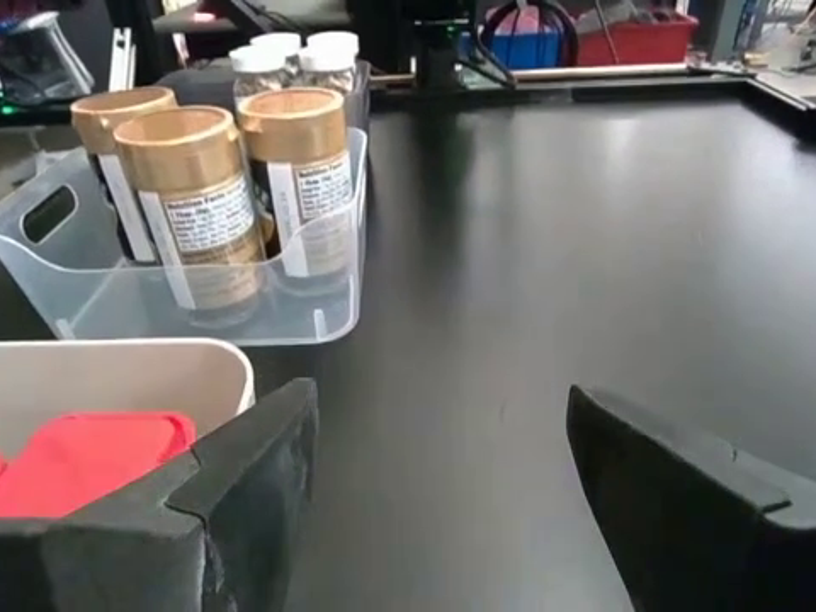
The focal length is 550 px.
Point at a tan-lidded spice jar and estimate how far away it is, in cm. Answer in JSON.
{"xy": [177, 143], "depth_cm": 25.8}
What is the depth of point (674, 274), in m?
0.355
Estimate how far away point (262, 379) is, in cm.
28.9
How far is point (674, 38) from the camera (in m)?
3.023
